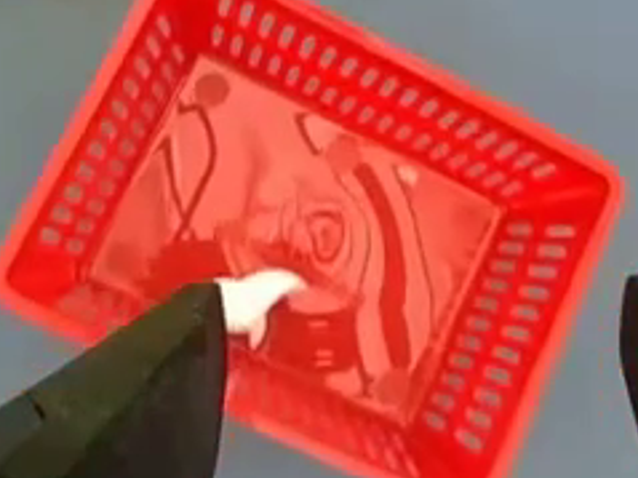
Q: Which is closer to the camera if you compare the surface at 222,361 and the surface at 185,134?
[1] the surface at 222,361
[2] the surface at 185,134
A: [1]
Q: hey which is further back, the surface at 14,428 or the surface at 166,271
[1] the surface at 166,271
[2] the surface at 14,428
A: [1]
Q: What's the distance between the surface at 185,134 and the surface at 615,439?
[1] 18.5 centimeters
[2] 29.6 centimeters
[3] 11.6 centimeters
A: [1]
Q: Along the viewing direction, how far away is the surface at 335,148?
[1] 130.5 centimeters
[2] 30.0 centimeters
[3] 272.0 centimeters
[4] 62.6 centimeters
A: [2]
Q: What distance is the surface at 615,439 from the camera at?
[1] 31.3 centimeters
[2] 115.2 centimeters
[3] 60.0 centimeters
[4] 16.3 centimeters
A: [1]
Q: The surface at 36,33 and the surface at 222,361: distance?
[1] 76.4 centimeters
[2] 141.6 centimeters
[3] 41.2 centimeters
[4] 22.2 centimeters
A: [4]
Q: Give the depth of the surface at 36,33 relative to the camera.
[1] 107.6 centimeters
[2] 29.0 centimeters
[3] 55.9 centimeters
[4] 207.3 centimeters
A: [2]
